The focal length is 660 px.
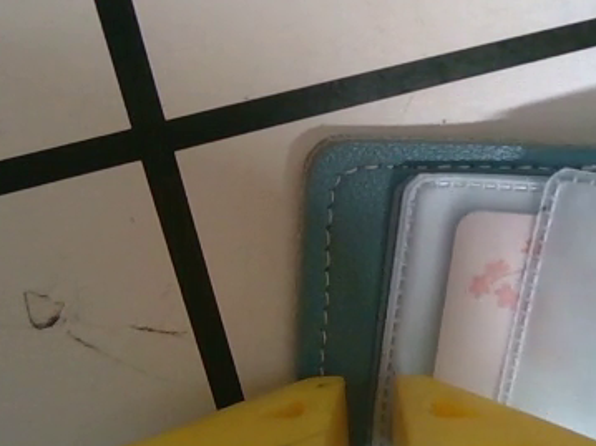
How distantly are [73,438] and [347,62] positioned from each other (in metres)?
0.061

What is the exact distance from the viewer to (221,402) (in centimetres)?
9.5

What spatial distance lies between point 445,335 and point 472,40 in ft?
0.139

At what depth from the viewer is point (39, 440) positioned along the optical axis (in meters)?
0.091

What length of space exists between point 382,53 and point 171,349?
0.048 metres

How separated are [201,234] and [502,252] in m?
0.042

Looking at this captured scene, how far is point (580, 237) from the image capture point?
94 mm

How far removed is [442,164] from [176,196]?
0.116ft

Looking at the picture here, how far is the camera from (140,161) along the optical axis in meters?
0.080

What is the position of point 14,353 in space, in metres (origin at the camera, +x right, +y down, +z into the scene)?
(-0.035, 0.016, 0.086)

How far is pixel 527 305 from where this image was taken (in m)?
0.097

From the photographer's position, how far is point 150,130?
0.260 ft

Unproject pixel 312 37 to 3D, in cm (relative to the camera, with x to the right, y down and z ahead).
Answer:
(0.2, -2.3, 7.9)

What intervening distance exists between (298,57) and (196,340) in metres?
0.040

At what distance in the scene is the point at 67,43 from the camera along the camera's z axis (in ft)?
0.243

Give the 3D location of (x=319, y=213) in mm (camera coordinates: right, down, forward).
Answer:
(3, -1, 87)

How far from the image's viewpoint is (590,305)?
98mm

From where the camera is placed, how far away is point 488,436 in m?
0.072
